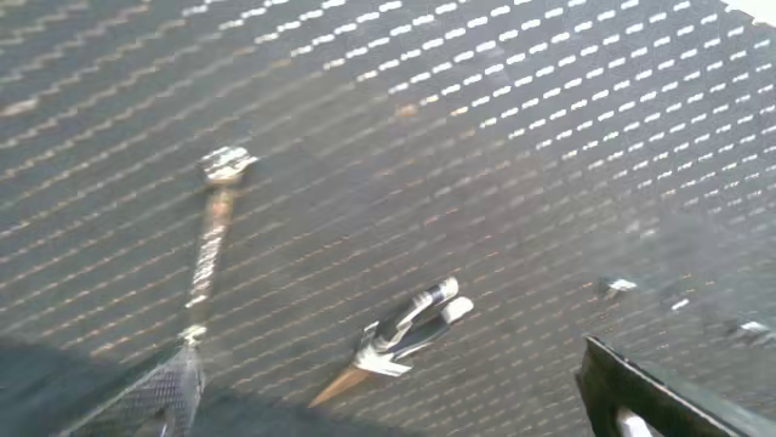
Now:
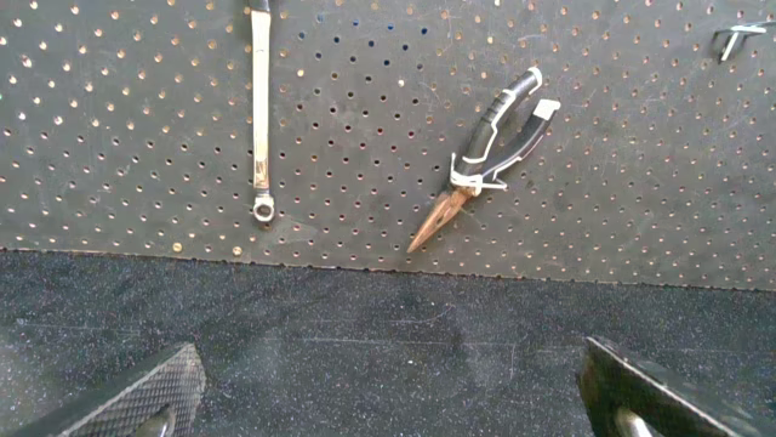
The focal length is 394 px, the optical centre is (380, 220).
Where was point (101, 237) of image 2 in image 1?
[35, 324]
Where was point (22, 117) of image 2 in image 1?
out of view
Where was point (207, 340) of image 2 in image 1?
out of view
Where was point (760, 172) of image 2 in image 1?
hidden
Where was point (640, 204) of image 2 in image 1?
[529, 392]
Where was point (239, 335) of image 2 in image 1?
out of view
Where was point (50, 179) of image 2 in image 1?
out of view
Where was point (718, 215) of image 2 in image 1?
hidden
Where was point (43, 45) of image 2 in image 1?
out of view
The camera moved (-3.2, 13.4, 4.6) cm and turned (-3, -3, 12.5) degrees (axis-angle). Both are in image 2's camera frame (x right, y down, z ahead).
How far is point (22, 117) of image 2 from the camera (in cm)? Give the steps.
Match in image 1: out of view, so can't triangulate
Estimated depth ≈ 30.1 cm
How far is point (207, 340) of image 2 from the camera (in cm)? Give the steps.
Match in image 1: out of view, so can't triangulate
Estimated depth ≈ 29.0 cm
